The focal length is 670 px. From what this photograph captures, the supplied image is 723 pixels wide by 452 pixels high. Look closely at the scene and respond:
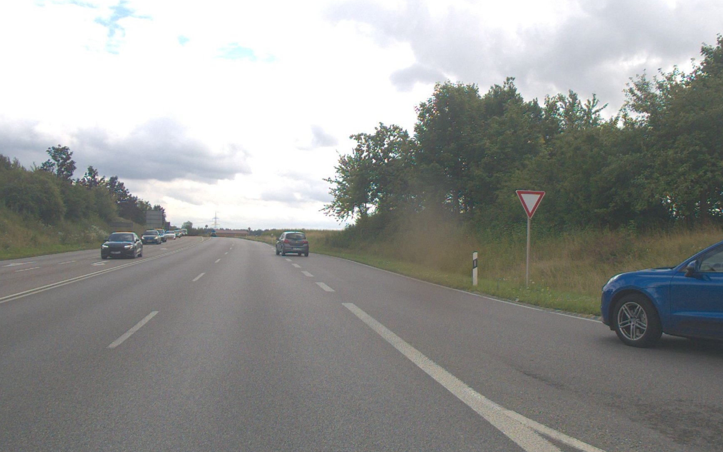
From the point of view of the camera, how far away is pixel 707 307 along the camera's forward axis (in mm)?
8743

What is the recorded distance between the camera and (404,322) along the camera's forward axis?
11.4 metres

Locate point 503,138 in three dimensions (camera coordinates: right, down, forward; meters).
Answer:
(8.13, -4.78, 38.47)

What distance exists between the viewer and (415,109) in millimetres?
43724

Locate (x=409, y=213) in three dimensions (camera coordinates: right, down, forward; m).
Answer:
(3.55, -0.84, 49.81)

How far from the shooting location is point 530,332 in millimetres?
10628

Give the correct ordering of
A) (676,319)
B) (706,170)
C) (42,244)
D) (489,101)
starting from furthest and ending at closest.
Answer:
(42,244) > (489,101) > (706,170) > (676,319)

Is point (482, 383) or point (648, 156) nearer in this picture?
point (482, 383)

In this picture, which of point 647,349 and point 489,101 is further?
point 489,101

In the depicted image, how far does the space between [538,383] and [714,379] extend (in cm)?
201

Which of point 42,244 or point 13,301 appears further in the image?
point 42,244

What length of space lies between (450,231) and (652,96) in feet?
52.7

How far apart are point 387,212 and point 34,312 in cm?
3959

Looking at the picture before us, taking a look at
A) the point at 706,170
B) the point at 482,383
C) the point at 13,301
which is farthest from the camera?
the point at 706,170

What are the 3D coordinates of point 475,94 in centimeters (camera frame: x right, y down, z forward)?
(732, -802, 4318)

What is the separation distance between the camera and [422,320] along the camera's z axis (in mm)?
11857

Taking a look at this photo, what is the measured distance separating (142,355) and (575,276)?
53.1ft

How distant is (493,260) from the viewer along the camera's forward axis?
30655mm

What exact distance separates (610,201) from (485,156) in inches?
520

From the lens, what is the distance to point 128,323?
11234 mm

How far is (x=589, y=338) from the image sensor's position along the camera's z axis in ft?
33.3

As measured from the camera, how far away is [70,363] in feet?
26.2

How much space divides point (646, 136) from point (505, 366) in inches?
857
